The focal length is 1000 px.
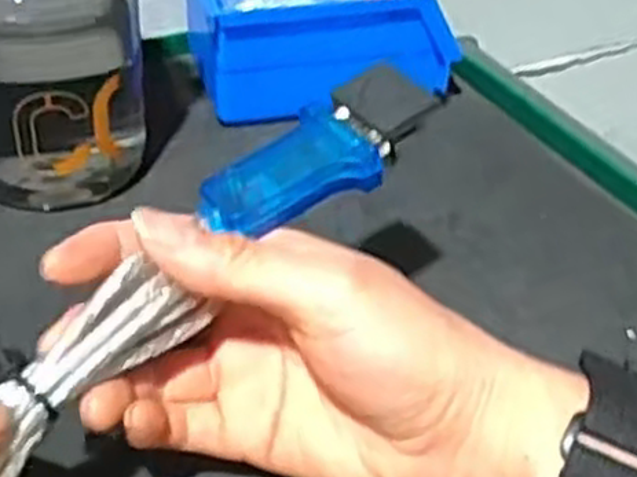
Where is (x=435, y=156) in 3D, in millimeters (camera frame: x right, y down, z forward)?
(62, -44, 530)

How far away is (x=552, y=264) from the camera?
1.482 feet

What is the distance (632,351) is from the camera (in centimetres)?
41.7

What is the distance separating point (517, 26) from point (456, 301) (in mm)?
436

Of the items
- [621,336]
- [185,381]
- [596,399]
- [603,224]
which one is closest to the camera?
[596,399]

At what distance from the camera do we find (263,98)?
525 millimetres

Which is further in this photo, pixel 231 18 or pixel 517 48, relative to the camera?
pixel 517 48

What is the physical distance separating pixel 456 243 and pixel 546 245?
4.2 centimetres

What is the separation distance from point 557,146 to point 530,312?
0.14 m

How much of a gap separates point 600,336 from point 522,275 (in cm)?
4.7

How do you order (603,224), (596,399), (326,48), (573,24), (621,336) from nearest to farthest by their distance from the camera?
(596,399) → (621,336) → (603,224) → (326,48) → (573,24)

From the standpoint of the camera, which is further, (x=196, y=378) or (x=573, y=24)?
(x=573, y=24)

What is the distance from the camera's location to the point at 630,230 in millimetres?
473

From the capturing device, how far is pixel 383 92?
338mm

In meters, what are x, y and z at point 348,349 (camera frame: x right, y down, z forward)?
(0.009, 0.031, 0.282)

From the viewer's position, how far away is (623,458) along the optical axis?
11.08 inches

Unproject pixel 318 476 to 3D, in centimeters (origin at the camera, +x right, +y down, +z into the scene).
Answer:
(0.0, 7.5, 31.6)

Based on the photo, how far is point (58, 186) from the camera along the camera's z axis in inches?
19.06

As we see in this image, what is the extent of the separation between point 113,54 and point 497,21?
450 millimetres

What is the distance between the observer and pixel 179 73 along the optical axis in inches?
22.84

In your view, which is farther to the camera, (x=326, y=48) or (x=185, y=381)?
(x=326, y=48)

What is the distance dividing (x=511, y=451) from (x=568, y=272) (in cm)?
17.4

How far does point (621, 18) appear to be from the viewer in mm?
814
